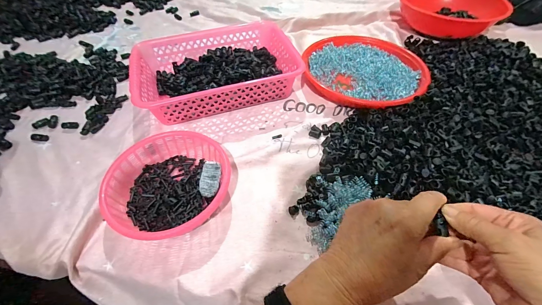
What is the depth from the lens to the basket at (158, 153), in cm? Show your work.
Edges: (100, 185), (229, 185)
Actual span across the view: about 18.7 cm
Span in the image = 229 - 100 = 129 px
Focal length: about 260 px
Depth = focal length * actual span / span in the image = 260 * 18.7 / 129 = 37.7 cm
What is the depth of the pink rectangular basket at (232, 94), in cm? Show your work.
Edges: (129, 92), (303, 61)
Actual span across the view: about 35.8 cm
Span in the image = sqrt((303 - 129)^2 + (92 - 61)^2) = 177 px
Depth = focal length * actual span / span in the image = 260 * 35.8 / 177 = 52.6 cm
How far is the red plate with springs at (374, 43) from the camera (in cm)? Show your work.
Edges: (303, 73), (430, 73)
Actual span across the view: about 27.1 cm
Span in the image = 430 - 303 = 127 px
Depth = focal length * actual span / span in the image = 260 * 27.1 / 127 = 55.5 cm
